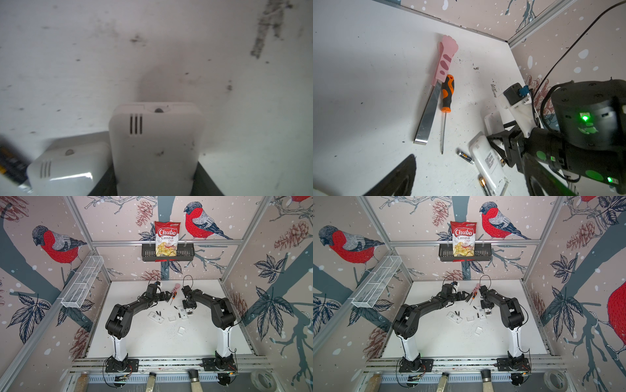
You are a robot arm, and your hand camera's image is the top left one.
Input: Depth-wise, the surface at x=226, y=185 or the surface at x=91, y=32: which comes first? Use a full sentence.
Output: Between the surface at x=226, y=185 and the surface at x=91, y=32, the one closer to the camera is the surface at x=91, y=32.
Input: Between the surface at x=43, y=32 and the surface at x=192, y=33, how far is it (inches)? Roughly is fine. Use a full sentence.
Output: Measured in 3D, the distance from the surface at x=192, y=33 to the surface at x=43, y=32 is 4 in.
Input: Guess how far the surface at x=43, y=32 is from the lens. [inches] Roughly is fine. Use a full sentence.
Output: The estimated depth of the surface at x=43, y=32 from the camera is 3 in.
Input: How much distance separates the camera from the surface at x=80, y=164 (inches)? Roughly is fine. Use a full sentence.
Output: The camera is separated from the surface at x=80, y=164 by 3 in.
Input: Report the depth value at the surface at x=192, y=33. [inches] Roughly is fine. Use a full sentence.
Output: The camera sees the surface at x=192, y=33 at a depth of 3 in.
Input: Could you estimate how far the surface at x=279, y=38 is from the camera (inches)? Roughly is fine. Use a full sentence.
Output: The camera's distance to the surface at x=279, y=38 comes out to 4 in.
